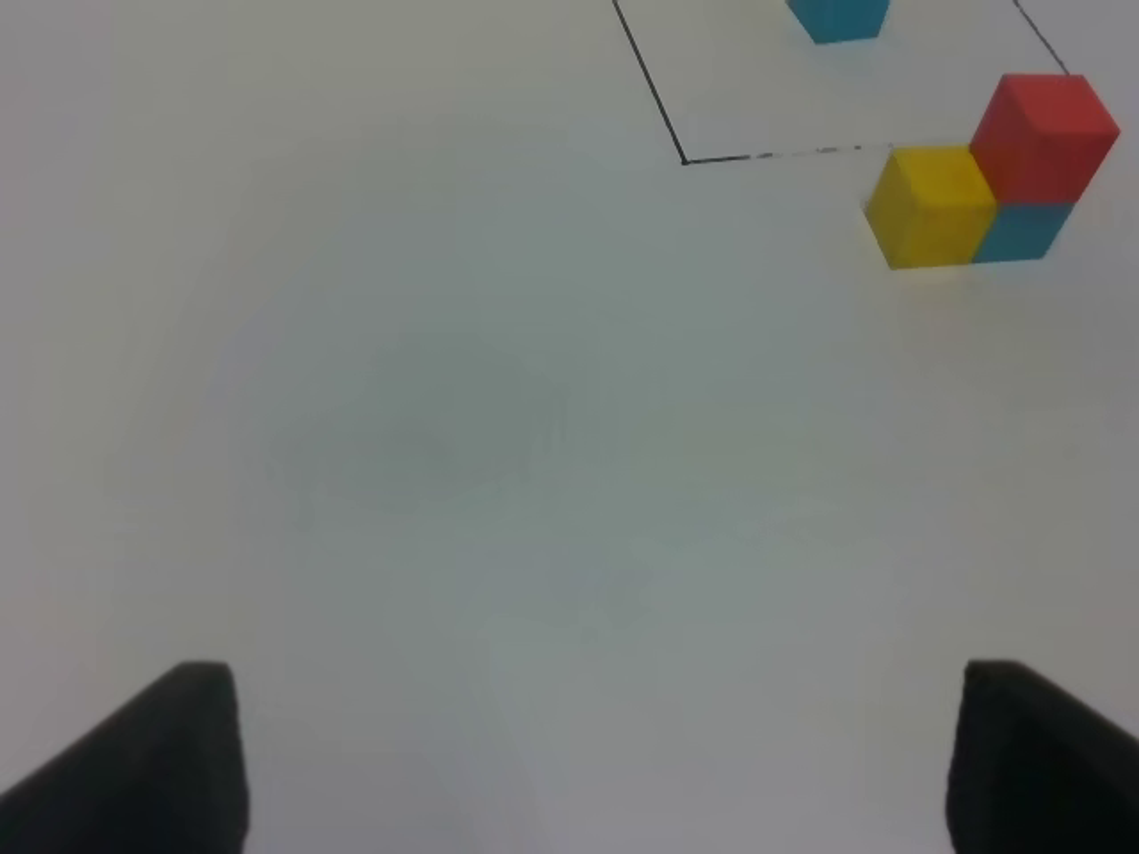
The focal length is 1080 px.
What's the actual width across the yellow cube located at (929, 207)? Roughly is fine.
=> around 6 cm
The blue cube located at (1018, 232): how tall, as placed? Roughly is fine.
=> around 3 cm
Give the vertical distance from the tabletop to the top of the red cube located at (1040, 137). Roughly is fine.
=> around 7 cm
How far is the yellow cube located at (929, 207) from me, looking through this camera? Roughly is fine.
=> around 48 cm
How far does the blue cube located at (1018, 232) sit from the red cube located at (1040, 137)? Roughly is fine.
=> around 6 cm
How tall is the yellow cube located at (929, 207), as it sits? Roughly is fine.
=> around 4 cm
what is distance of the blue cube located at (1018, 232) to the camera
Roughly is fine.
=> around 50 cm
